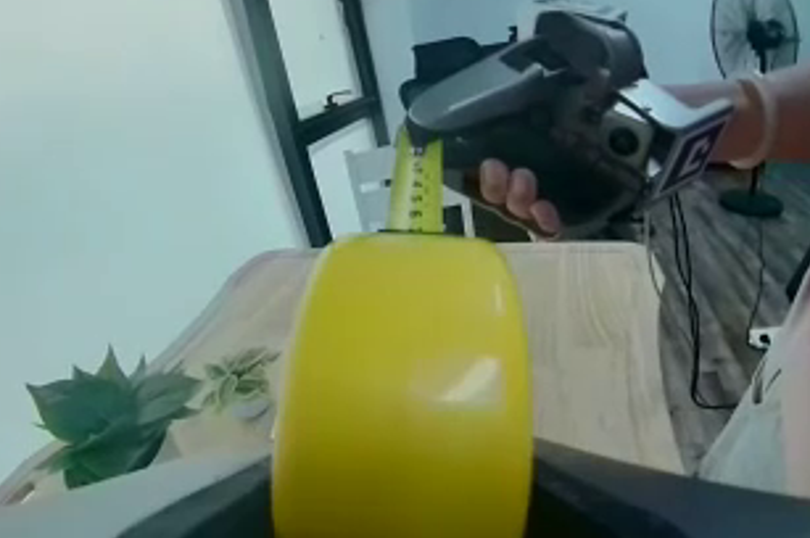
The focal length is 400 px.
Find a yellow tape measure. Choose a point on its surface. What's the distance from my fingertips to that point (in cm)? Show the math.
Where the fingertips would meet: at (415, 434), depth ~ 11.0 cm
Yellow tape measure: at (407, 402), depth ~ 6.7 cm
Ahead = object depth - fingertip depth = 6.7 - 11.0 = -4.3 cm
Right of the fingertips ~ -0.5 cm
Down from the fingertips ~ -2.7 cm
Distance = sqrt(ahead**2 + right**2 + down**2) = sqrt((-4.3)**2 + (-0.5)**2 + (-2.7)**2) = 5.1 cm
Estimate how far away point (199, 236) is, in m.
1.123
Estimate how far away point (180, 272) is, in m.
1.060
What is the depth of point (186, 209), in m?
1.078
